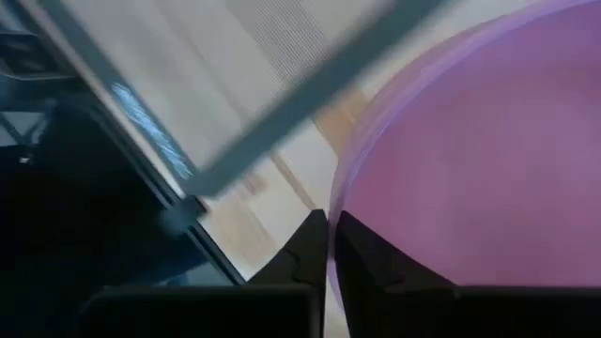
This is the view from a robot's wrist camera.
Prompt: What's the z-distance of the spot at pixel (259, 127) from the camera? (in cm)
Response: Around 23.1 centimeters.

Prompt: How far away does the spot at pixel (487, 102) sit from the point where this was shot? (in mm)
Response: Around 112 millimeters.

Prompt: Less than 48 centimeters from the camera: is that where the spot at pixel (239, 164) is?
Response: Yes.

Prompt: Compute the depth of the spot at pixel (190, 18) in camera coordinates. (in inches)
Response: Around 8.8 inches.

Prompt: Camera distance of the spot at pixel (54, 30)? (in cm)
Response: Around 24.4 centimeters.

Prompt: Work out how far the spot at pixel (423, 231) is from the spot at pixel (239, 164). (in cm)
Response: Around 15.9 centimeters.

